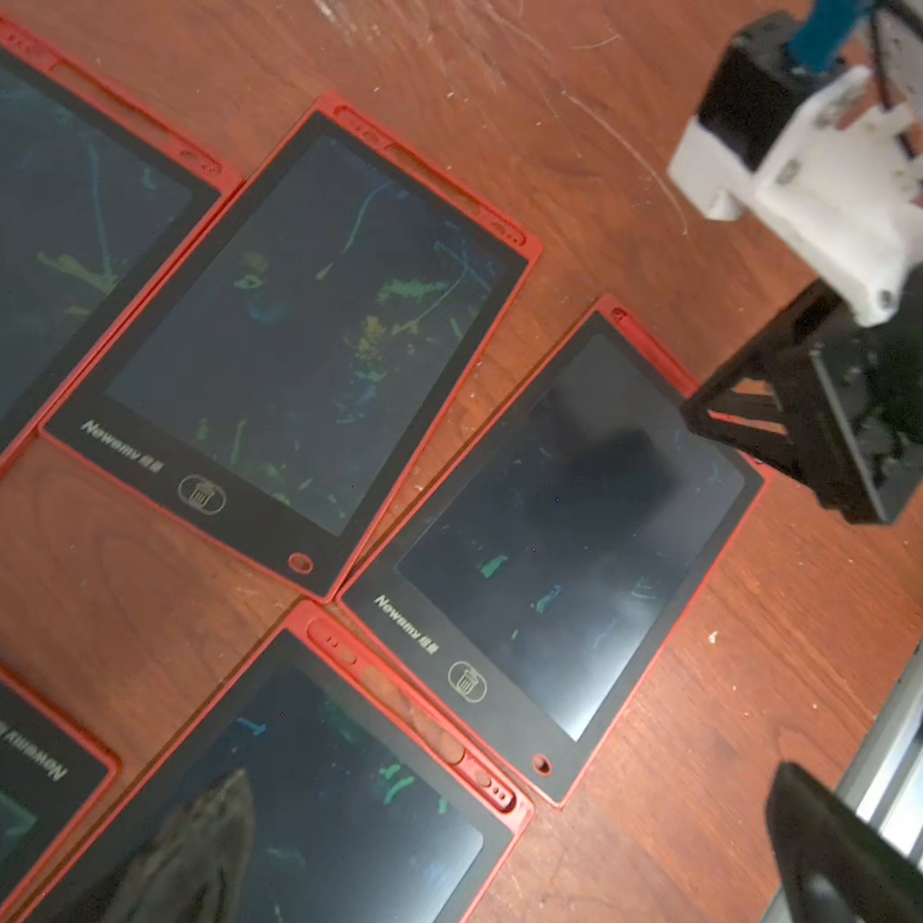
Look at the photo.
How far back from the lens is the writing tablet @ <523, 594>? Report lengths in inches.

around 10.4 inches

Does the extended centerline of the gripper come within 2 inches of the writing tablet @ <523, 594>? True or false?

false

